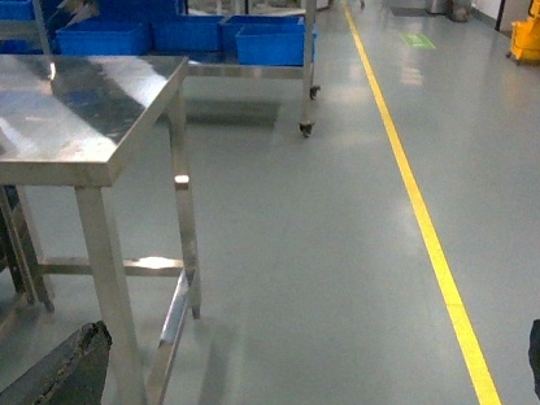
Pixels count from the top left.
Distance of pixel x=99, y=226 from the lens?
77.3 centimeters
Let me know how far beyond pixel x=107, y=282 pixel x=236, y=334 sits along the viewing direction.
73.5 centimeters
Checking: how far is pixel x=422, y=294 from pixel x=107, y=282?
121.2 centimeters
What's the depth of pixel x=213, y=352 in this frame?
149.1 centimeters
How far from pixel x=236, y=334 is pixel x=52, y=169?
97.2 centimeters
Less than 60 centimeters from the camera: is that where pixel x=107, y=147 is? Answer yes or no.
no
